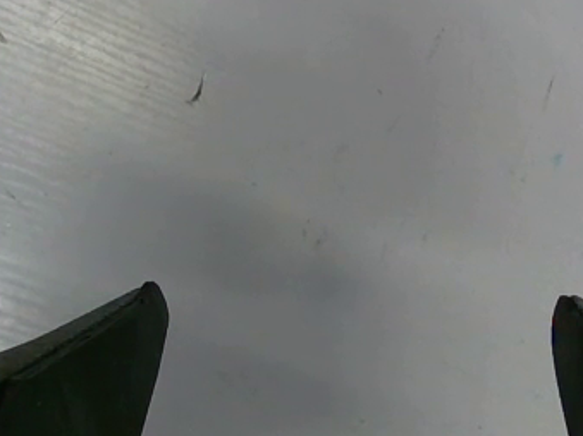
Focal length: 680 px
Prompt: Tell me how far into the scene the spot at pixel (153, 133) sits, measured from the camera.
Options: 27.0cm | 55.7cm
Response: 27.0cm

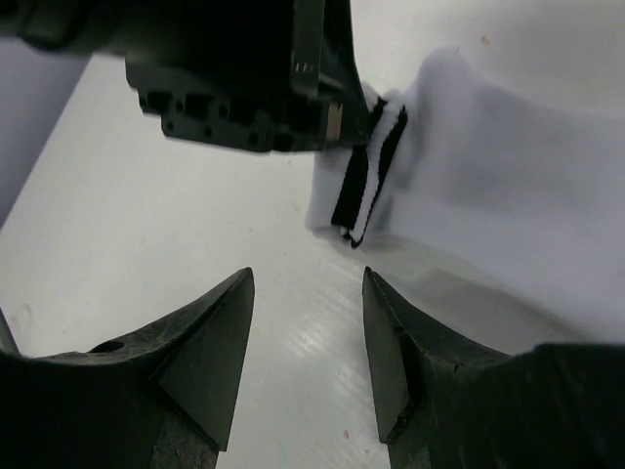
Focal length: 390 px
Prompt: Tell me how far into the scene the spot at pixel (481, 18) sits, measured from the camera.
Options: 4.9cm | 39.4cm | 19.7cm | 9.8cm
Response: 19.7cm

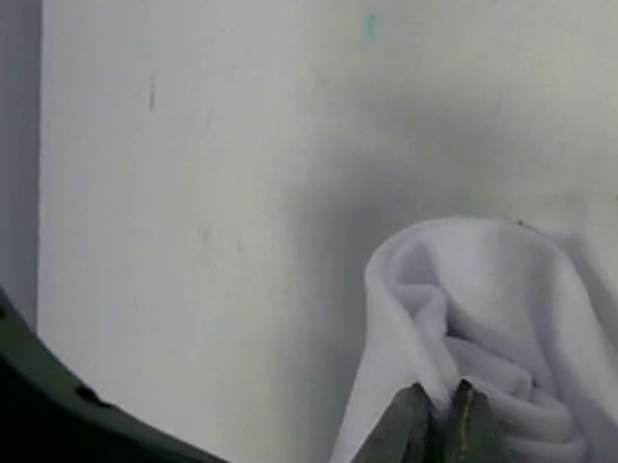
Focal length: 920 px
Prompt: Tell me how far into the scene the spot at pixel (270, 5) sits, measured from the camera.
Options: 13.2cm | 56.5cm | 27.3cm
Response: 27.3cm

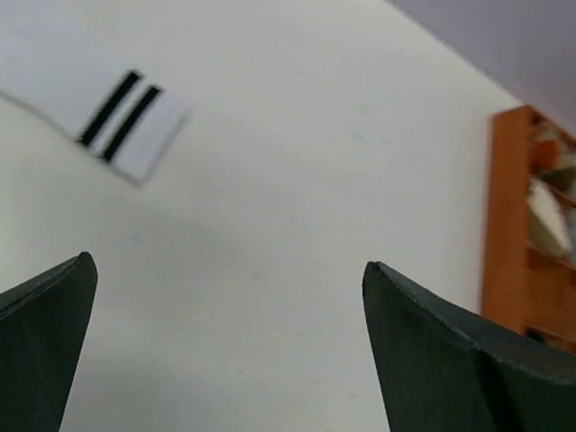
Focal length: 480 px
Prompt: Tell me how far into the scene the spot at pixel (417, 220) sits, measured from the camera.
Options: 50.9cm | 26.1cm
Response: 50.9cm

